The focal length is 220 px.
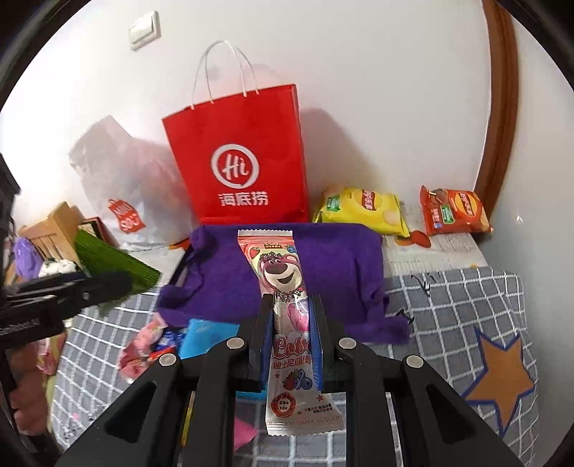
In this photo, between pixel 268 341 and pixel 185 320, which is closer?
pixel 268 341

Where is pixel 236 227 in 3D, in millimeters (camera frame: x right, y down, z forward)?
(-105, -33, 417)

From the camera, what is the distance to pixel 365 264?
0.324 meters

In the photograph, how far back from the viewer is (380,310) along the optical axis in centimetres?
25.5

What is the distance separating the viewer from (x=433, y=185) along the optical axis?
44.1 centimetres

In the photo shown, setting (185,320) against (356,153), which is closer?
(185,320)

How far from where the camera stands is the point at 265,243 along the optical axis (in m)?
0.138

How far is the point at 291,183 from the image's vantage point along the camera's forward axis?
35.1 centimetres

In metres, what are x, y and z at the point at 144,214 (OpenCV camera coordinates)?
(-0.293, -0.059, 0.369)

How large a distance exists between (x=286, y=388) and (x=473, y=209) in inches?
20.35

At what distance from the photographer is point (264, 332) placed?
0.086 m

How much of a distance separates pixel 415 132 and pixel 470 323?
38.1cm

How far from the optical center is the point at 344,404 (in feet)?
0.669

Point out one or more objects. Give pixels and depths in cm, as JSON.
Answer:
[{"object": "orange snack bag", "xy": [454, 212], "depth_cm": 37.6}, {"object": "purple cloth", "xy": [337, 259], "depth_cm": 36.4}, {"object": "long pink bear-print snack packet", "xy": [283, 280], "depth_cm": 11.5}, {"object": "yellow chip bag", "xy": [362, 208], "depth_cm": 40.4}]

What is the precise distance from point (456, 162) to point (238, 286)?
0.547 meters

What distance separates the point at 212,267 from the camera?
38.6 cm

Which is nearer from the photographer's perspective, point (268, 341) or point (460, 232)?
point (268, 341)

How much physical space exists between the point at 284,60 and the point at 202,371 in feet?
1.497
